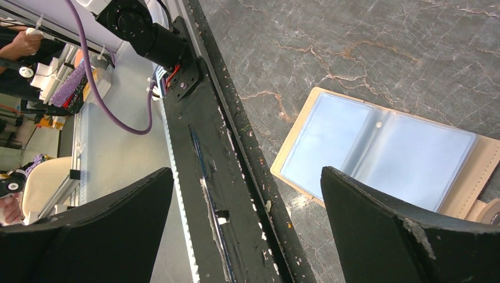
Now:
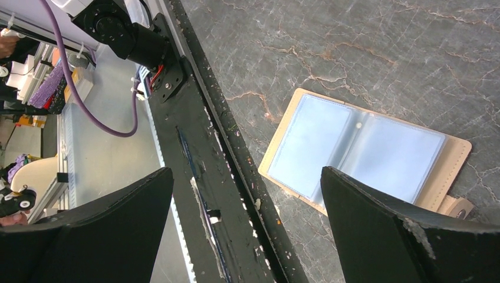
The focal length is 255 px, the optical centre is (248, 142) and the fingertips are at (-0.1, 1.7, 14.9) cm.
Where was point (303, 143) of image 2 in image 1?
[319, 142]
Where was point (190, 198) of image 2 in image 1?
[198, 197]
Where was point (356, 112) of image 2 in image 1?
[376, 111]
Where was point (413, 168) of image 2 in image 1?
[439, 170]
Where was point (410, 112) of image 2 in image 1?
[436, 111]
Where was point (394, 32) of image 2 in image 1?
[419, 30]
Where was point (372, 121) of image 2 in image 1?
[394, 120]
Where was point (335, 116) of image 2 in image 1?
[353, 115]
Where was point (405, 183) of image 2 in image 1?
[430, 185]
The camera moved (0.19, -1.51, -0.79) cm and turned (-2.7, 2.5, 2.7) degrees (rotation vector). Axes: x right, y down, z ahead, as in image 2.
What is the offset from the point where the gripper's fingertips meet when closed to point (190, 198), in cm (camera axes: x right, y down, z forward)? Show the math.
In image 1: (198, 197)
Lens distortion: small
Without the rotation = (198, 197) rotated by (2.7, -2.5, -2.7) degrees = (189, 188)
Disparity in y = 188 - 198 = -10 px
Pixels from centre = 188 - 142 = 46 px
Depth = (focal length × move down - pixels from centre × move ahead) / disparity = (255 × (-1.51) - 46 × (-0.79)) / (-10) = (-385.05 - (-36.34)) / (-10) = -348.71 / (-10) = 34.9 cm
Right of the camera = (x - centre x) × depth / focal length = (190 - 248) × 34.9 / 255 = -7.9 cm
Down from the camera = (y - centre y) × depth / focal length = (198 - 142) × 34.9 / 255 = 7.7 cm
Offset = (right, down, depth) - fingertips = (-7.9, 7.7, 34.9) - (-0.1, 1.7, 14.9) = (-7.8, 6.0, 20.0) cm
If I closed now, would that point be between the fingertips? no
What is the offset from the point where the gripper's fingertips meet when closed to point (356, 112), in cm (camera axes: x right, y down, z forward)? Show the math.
In image 1: (376, 111)
Lens distortion: small
Without the rotation = (376, 111) rotated by (2.7, -2.5, -2.7) degrees = (361, 94)
Disparity in y = 94 - 112 = -18 px
Pixels from centre = 94 - 142 = -48 px
Depth = (focal length × move down - pixels from centre × move ahead) / disparity = (255 × (-1.51) - (-48) × (-0.79)) / (-18) = (-385.05 - 37.92) / (-18) = -422.97 / (-18) = 23.5 cm
Right of the camera = (x - centre x) × depth / focal length = (356 - 248) × 23.5 / 255 = 10.0 cm
Down from the camera = (y - centre y) × depth / focal length = (112 - 142) × 23.5 / 255 = -2.8 cm
Offset = (right, down, depth) - fingertips = (10.0, -2.8, 23.5) - (-0.1, 1.7, 14.9) = (10.1, -4.5, 8.6) cm
If I closed now, would that point be between the fingertips? no
